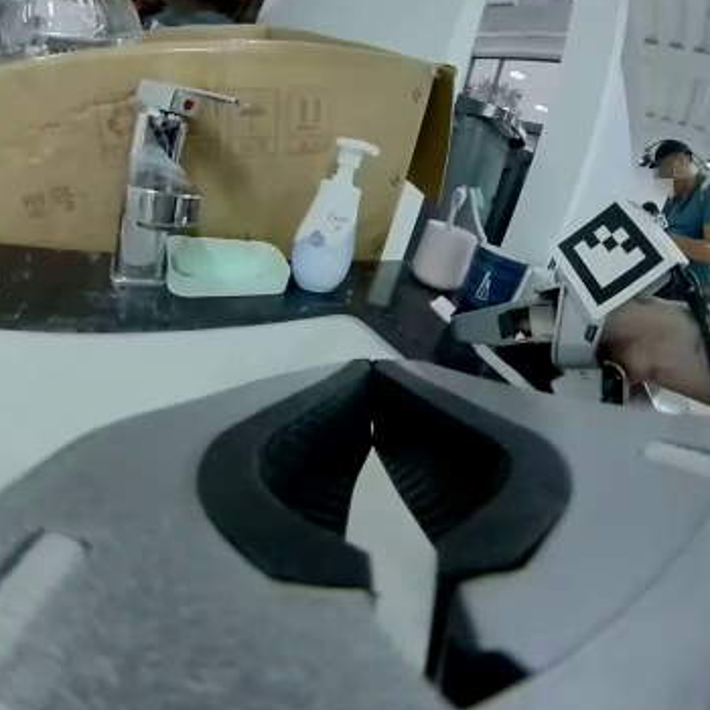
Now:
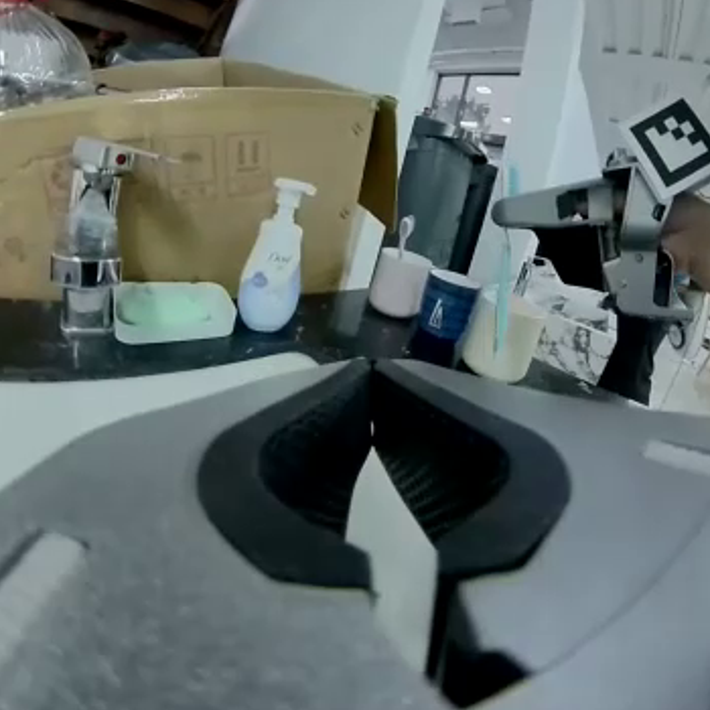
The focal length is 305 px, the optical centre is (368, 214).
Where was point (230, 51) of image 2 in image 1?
[268, 22]
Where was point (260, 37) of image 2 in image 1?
[296, 10]
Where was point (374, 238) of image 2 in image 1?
[410, 212]
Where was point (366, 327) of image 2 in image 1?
[402, 300]
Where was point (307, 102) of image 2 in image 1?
[371, 64]
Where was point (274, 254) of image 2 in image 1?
[333, 214]
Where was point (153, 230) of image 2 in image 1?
[209, 183]
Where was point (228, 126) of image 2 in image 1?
[293, 82]
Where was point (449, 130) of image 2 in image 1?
[489, 110]
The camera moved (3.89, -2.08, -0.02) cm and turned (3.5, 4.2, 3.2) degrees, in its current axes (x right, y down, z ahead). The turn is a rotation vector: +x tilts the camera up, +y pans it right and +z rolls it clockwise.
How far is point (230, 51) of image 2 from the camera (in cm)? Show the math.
Same point in image 1: (268, 22)
Lens distortion: too large to triangulate
Estimated depth ~ 177.3 cm
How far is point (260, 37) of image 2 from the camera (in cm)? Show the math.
Same point in image 1: (296, 10)
Lens distortion: too large to triangulate
Estimated depth ~ 146.9 cm
